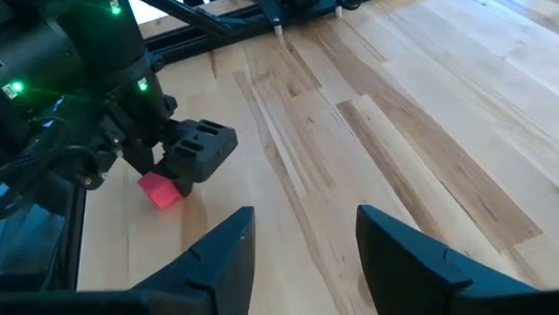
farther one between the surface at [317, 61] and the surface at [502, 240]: the surface at [317, 61]
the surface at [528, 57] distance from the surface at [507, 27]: 3 inches
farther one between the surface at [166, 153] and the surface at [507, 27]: the surface at [507, 27]
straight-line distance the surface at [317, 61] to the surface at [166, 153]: 12 inches
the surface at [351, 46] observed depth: 20 inches
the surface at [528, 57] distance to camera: 17 inches
